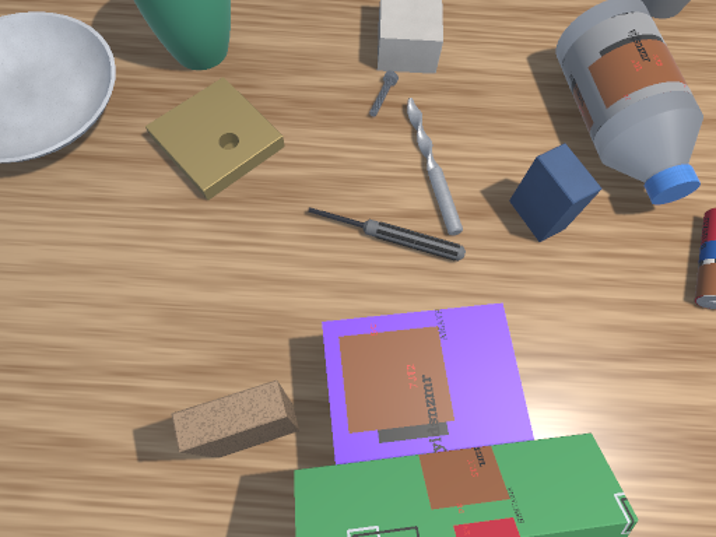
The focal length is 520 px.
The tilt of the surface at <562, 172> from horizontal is 1 deg.
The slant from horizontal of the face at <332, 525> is 30 deg.
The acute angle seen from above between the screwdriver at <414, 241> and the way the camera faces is 78 deg.
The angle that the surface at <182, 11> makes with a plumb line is 3 deg.
